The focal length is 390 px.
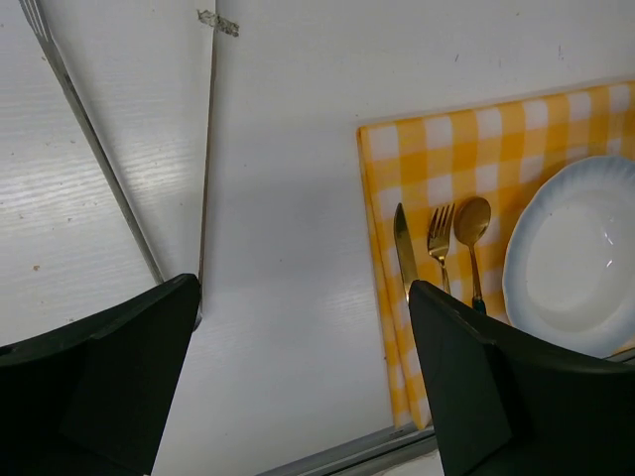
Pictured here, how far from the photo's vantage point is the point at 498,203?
37.1 cm

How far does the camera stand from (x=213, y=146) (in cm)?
29.8

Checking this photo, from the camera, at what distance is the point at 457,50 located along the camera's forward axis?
0.339 metres

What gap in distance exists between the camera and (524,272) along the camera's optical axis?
14.26 inches

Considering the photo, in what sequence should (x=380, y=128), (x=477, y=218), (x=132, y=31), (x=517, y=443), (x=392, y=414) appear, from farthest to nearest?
(x=392, y=414) → (x=477, y=218) → (x=380, y=128) → (x=132, y=31) → (x=517, y=443)

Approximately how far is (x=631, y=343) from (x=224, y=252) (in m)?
0.467

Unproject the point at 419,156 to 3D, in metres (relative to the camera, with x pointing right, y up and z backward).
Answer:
(0.087, 0.073, -0.334)

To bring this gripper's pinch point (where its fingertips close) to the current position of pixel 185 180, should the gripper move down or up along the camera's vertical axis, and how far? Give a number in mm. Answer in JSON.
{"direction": "up", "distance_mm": 63}

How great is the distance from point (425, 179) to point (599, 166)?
0.551ft

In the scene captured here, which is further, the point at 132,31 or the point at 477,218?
the point at 477,218

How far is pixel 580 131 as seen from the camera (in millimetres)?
372

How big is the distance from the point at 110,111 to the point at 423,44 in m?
0.255

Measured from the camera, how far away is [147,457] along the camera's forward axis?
0.360ft

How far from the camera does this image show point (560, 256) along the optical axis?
0.399 m

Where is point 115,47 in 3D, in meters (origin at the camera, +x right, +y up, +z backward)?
(-0.141, 0.136, -0.269)

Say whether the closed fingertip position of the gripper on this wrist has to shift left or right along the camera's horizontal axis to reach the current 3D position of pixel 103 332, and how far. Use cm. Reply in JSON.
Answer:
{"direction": "left", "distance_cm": 4.4}

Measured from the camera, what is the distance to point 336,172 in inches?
12.93

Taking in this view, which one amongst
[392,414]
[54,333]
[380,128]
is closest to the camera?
[54,333]

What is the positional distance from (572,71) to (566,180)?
0.115 metres

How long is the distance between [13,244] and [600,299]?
0.535 meters

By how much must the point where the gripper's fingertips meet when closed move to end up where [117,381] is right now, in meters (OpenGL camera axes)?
(-0.042, -0.017, 0.056)

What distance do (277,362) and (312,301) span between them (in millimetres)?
62

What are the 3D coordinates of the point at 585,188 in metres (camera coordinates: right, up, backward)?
(0.254, 0.050, -0.365)

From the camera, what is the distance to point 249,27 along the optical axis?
11.44 inches

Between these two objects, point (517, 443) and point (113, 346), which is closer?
point (517, 443)

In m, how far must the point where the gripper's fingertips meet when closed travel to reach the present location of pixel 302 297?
0.193
